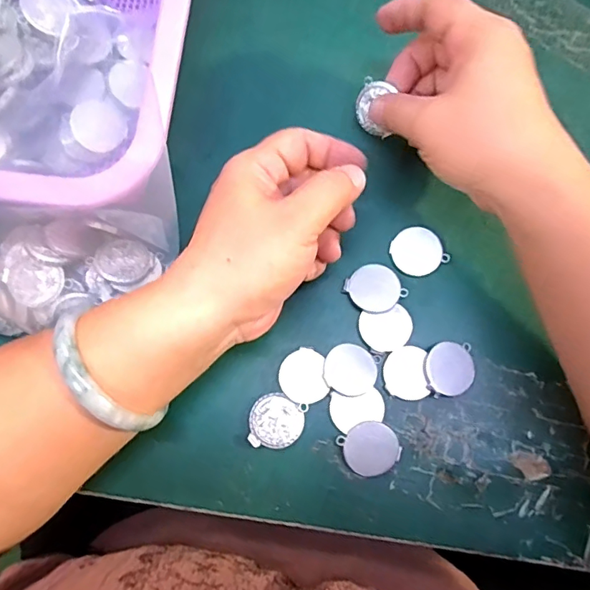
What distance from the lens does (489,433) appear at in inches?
10.62

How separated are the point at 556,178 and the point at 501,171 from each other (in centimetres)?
2.2

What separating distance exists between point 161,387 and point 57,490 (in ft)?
0.236

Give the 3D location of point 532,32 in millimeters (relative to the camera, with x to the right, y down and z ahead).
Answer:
(158, -174, 324)

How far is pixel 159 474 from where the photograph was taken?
26.5cm

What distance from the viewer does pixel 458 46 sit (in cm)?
23.2

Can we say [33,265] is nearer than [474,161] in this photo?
No

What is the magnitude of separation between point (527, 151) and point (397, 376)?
132 mm

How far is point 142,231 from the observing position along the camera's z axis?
0.280 m

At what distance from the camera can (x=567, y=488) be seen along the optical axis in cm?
26.5

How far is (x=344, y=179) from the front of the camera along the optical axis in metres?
0.231

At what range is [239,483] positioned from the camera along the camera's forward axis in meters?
0.264

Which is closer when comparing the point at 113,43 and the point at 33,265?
the point at 33,265

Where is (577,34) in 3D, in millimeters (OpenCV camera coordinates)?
(185, -171, 321)

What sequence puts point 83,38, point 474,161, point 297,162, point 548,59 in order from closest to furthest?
point 474,161 < point 297,162 < point 83,38 < point 548,59

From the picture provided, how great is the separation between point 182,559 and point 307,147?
202mm

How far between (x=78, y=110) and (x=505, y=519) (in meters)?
0.326

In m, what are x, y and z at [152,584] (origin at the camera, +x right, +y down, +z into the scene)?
(-0.056, 0.114, 0.193)

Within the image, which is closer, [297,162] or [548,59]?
[297,162]

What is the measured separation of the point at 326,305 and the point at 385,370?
0.162 feet

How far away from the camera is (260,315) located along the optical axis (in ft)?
0.757

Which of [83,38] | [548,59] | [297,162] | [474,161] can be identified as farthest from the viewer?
[548,59]

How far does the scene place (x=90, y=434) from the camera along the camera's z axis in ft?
0.729
